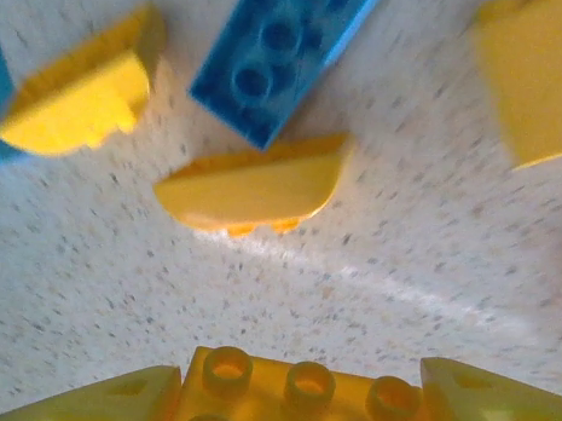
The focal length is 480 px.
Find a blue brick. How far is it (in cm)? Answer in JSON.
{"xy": [288, 29], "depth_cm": 13.7}
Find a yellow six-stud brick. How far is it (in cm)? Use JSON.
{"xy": [288, 398], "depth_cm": 8.6}
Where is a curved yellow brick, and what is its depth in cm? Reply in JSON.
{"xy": [251, 186], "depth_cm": 14.6}
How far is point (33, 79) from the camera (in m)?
0.18
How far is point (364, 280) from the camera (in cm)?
18.3
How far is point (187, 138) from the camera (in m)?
0.18
